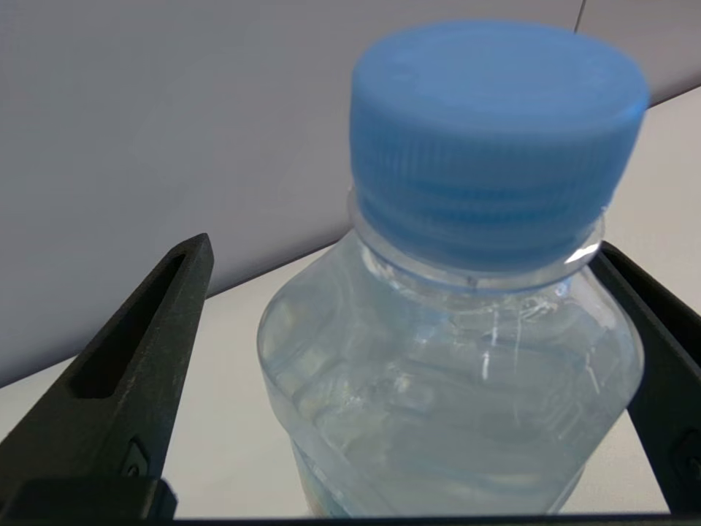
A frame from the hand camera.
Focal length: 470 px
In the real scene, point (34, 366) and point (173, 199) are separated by 11.0 centimeters, point to point.
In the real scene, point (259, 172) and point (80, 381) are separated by 17.5 centimeters, point to point.
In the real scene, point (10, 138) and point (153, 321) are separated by 13.3 centimeters, point to point.
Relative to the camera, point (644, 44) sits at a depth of 36.1 centimeters.
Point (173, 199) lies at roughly 22.3 centimeters from the camera.
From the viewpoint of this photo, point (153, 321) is 8.9 centimeters away.
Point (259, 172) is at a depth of 24.1 centimeters.
